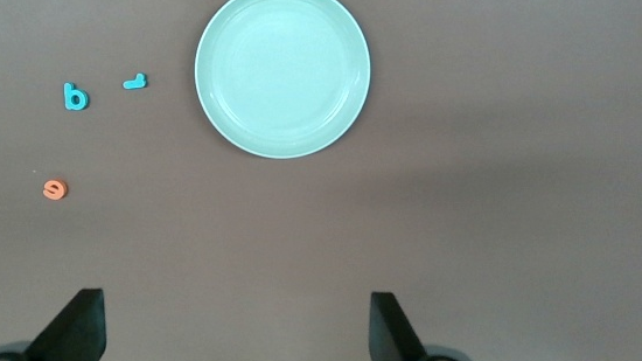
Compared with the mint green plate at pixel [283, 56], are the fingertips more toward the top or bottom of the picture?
bottom

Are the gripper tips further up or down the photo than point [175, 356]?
up

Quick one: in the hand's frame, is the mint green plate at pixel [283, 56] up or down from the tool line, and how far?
111 millimeters up

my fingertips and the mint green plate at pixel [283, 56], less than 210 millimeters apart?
nope

